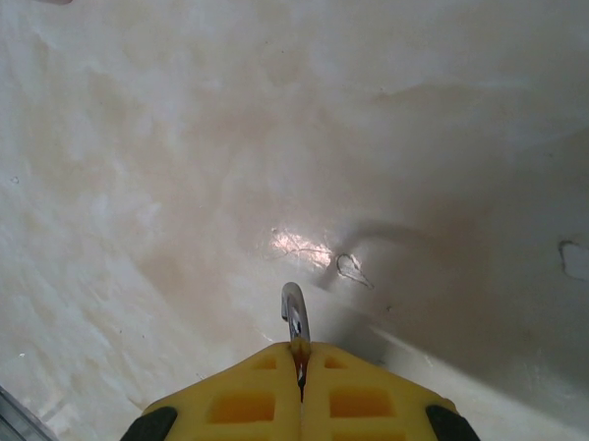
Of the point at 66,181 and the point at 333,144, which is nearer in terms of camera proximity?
the point at 333,144

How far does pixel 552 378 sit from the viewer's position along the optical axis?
0.09m

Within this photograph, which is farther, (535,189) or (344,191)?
(344,191)

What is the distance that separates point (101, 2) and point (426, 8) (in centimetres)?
10.7

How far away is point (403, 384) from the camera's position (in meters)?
0.07

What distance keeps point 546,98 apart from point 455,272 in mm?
41

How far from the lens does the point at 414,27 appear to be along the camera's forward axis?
0.266ft

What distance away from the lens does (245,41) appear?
10.3cm

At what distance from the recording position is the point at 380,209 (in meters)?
0.10

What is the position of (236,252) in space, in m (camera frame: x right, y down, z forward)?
(-0.019, 0.010, 0.125)

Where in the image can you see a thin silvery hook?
(293, 312)

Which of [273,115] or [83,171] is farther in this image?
[83,171]

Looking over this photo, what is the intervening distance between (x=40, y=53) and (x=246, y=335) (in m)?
0.14

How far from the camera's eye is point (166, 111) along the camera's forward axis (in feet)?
0.41

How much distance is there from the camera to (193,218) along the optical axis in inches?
5.16

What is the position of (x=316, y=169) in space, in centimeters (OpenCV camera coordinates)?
(0.6, -1.3, 10.2)

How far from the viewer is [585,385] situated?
82 millimetres

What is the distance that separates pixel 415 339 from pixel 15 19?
0.19m
